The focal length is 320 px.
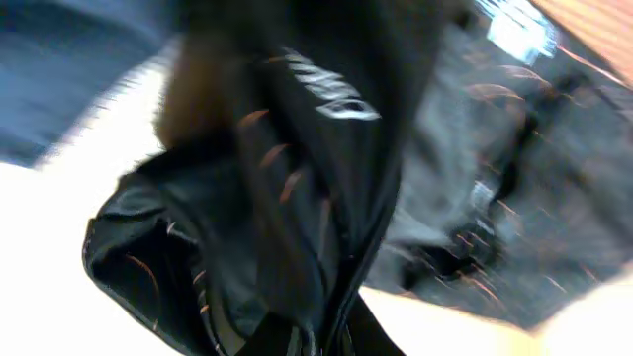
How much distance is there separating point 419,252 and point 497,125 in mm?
110

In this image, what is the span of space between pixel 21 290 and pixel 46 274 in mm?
21

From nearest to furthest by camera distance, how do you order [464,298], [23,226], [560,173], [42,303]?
[23,226] → [42,303] → [560,173] → [464,298]

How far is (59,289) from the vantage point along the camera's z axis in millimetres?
199

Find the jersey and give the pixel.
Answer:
[297,227]

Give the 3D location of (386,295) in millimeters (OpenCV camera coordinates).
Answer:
(57, 100, 274)

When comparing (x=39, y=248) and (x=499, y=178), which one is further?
(x=499, y=178)

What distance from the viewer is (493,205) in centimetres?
23.6

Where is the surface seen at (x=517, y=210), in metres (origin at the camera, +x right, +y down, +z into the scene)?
(0.149, 0.024, 0.240)

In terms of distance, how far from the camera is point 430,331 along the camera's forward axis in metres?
0.32

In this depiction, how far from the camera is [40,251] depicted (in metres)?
0.18

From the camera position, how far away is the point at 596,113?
20.4 cm

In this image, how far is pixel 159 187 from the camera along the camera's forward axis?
16.1 centimetres

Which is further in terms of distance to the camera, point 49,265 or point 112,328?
point 112,328

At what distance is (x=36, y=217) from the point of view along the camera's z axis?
170 mm

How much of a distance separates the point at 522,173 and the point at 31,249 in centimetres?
31.2

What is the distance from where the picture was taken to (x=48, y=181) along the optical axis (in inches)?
6.24

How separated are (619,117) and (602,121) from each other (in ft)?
0.04
